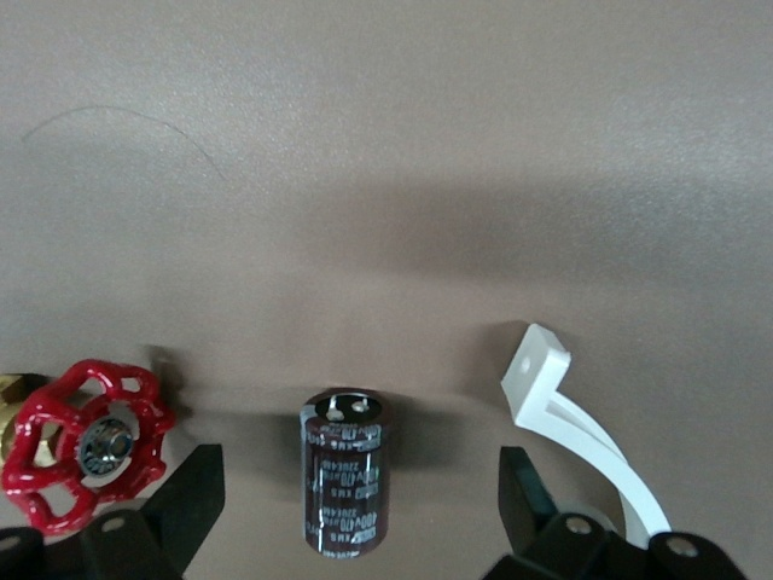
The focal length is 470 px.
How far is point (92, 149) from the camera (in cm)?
14.9
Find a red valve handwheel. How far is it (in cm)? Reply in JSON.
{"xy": [83, 444], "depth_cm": 13.3}
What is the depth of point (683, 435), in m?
0.165
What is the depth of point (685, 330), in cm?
15.6
